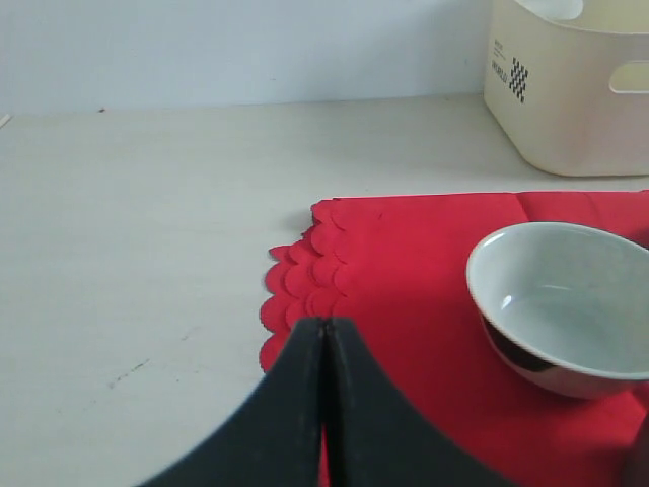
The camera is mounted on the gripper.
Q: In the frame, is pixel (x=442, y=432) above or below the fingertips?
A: Below.
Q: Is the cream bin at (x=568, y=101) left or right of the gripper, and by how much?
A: 21.7cm to the right.
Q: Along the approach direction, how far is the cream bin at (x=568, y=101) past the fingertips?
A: 35.6cm.
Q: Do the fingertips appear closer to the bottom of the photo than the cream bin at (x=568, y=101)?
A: Yes.
